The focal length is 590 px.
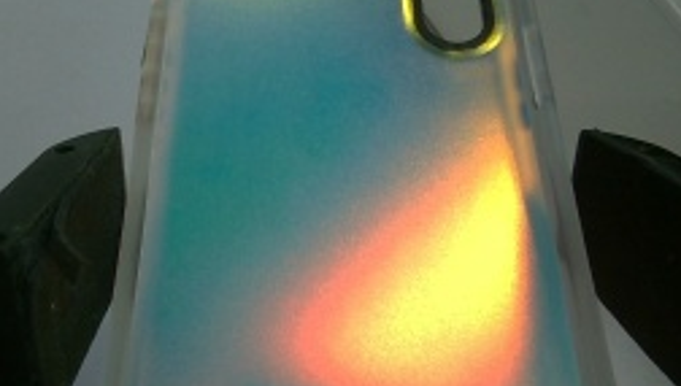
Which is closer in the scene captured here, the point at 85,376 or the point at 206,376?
the point at 206,376

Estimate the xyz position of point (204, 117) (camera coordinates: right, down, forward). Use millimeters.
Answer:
(-22, -12, 92)

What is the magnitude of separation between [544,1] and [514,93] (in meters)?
0.192

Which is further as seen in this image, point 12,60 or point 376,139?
point 12,60

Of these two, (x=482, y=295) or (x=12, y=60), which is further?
(x=12, y=60)

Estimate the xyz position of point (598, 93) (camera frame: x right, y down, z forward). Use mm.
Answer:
(113, -44, 266)

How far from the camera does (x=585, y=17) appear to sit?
25.6cm

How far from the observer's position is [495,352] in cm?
7.9

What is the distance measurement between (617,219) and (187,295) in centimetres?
6.2

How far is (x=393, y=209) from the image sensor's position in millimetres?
87

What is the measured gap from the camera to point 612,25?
0.821 feet

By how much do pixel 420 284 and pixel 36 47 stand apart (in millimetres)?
152

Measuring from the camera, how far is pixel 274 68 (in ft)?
0.315

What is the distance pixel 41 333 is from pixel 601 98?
25.7 cm

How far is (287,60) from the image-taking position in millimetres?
97

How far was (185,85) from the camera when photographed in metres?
0.094

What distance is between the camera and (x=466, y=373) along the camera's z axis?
7.8cm

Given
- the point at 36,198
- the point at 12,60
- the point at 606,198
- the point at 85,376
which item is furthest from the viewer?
the point at 12,60

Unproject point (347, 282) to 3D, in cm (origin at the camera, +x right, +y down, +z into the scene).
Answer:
(0.1, 1.2, 8.3)

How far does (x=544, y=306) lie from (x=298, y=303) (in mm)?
32

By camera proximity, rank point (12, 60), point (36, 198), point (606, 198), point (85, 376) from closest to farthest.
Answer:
1. point (36, 198)
2. point (606, 198)
3. point (85, 376)
4. point (12, 60)

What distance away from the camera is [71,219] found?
0.234ft

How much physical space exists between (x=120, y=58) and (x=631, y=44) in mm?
203
